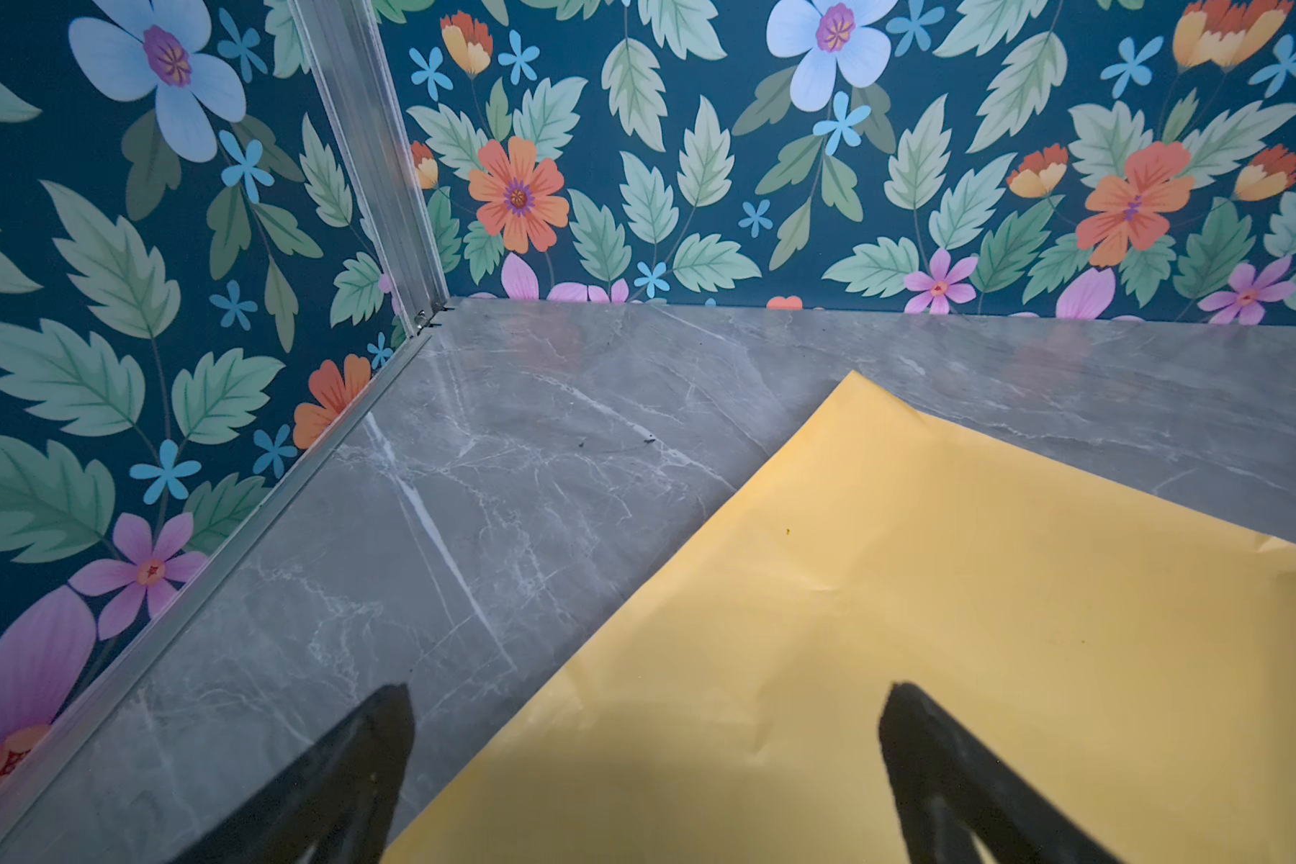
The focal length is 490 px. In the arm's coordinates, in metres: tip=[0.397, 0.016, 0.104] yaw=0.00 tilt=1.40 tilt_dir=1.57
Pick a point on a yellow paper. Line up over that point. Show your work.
Yellow paper: at (1146, 646)
Spot straight below the gripper: below the picture
Error right in the picture ~ 0.202 m
Error up in the picture ~ 0.063 m
Picture right, in the arm's axes = (cos(yaw), sin(yaw)) = (cos(0.00), sin(0.00)) = (1.000, 0.000)
Picture up, in the arm's axes = (-sin(yaw), cos(yaw)) = (0.000, 1.000)
Move = error right * picture right + error up * picture up = 0.202 * (1.000, 0.000) + 0.063 * (0.000, 1.000) = (0.202, 0.063) m
Goal = tip + move = (0.397, 0.016) + (0.202, 0.063) = (0.599, 0.079) m
Length of the move = sqrt(0.202**2 + 0.063**2) = 0.212 m
Lined up to begin with (within 0.02 m)? 0.212 >= 0.02, so no
